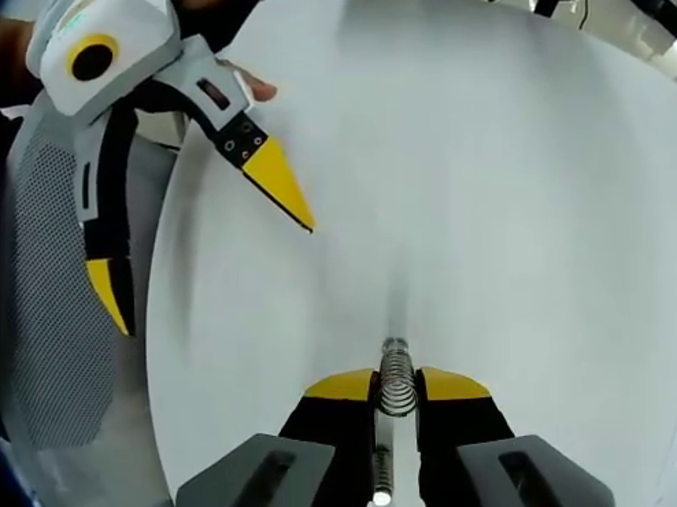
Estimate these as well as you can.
Query: What's the distance from my viewpoint to the spring (cm)?
Result: 10.5
